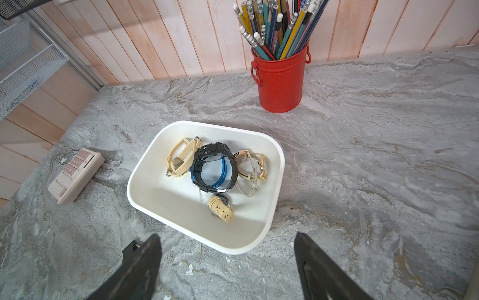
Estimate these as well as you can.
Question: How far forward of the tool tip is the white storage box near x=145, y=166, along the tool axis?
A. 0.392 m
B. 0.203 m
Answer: B

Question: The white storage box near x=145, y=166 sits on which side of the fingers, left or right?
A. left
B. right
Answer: A

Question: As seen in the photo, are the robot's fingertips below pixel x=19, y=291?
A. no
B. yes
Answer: A

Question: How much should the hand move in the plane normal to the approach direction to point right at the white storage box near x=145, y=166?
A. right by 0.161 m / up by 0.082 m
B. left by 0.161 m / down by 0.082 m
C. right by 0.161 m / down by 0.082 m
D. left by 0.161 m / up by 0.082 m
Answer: B

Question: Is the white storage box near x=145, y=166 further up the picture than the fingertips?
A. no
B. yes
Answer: B

